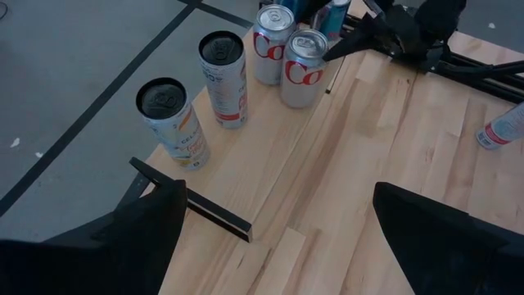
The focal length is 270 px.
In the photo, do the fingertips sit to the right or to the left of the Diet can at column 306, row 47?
left
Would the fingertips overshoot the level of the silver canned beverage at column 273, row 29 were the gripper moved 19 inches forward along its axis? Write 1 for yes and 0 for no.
1
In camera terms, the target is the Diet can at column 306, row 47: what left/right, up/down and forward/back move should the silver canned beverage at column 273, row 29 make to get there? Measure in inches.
right by 1.8; down by 1.1; back by 0.2
